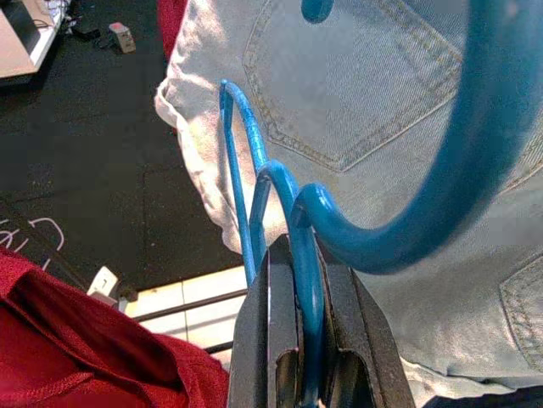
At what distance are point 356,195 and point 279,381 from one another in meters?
0.149

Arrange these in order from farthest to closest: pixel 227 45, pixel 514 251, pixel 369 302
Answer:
pixel 227 45 → pixel 514 251 → pixel 369 302

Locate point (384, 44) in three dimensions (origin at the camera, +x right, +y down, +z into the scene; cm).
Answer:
(5.7, -7.7, 16.9)

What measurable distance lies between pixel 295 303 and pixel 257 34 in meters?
0.197

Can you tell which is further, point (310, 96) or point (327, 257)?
point (310, 96)

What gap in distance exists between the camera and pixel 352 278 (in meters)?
0.079

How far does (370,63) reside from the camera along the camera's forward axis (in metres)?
0.176

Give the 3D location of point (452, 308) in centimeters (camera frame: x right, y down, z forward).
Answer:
(10.8, 6.6, 20.1)

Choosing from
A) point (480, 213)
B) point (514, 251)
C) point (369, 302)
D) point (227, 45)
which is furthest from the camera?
point (227, 45)

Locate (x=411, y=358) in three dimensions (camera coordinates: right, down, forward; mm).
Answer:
(93, 105, 222)

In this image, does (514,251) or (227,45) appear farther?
(227,45)

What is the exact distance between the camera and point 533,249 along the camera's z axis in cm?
16.8

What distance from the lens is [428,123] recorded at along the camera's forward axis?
16.4 cm

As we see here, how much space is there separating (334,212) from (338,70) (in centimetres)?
14.5

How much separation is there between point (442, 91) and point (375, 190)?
61mm

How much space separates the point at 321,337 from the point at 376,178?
0.439 feet

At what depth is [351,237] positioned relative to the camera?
0.060m

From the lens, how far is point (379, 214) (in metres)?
0.194

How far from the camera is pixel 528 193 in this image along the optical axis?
15.5 centimetres

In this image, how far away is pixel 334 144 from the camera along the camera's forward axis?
0.202 meters

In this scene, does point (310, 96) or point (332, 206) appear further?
point (310, 96)

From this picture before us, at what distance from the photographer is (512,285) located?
0.586ft
